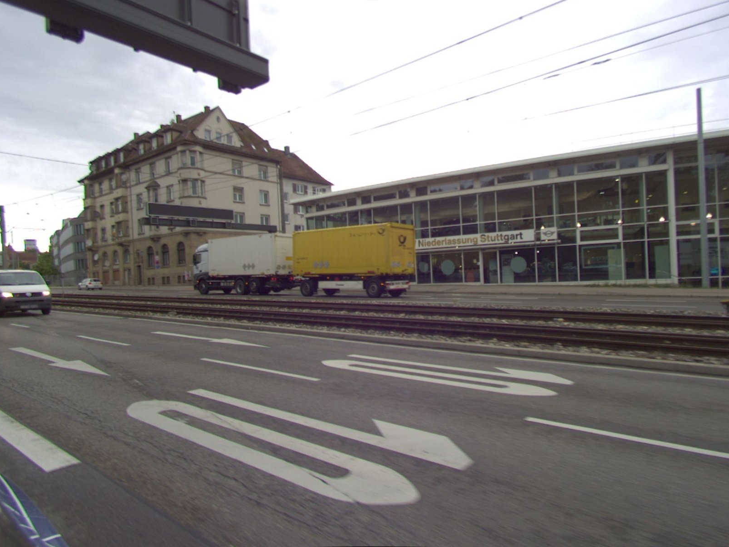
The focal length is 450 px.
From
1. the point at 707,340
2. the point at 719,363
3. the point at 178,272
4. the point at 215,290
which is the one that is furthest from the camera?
the point at 178,272

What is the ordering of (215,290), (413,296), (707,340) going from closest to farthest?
(707,340) < (413,296) < (215,290)

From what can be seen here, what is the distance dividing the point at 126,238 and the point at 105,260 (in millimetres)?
8245

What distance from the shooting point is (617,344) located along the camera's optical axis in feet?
26.4

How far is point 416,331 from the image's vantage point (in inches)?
465

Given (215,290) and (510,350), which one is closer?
(510,350)

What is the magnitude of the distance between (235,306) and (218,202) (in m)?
37.6

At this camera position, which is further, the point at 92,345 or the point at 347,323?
the point at 347,323

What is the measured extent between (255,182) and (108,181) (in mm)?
22577

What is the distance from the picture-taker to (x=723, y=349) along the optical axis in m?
7.93

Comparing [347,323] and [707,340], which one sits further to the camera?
[347,323]

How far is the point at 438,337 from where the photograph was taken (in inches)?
409

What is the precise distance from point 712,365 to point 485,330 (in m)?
4.80

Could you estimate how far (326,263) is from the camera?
26662 millimetres

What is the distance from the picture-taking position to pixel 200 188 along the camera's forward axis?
53.6m

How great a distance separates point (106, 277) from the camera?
67.1 m

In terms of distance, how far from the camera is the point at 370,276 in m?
24.8

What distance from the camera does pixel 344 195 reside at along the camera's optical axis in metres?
38.3

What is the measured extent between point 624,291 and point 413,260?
12.1 m

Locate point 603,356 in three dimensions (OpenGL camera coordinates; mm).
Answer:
(3966, -1337, -7434)

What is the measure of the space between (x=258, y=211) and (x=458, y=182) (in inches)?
1347

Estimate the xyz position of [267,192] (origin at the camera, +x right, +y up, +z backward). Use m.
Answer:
(-13.14, 10.60, -61.76)

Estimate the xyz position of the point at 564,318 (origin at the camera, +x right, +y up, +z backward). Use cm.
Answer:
(555, -123, -1247)
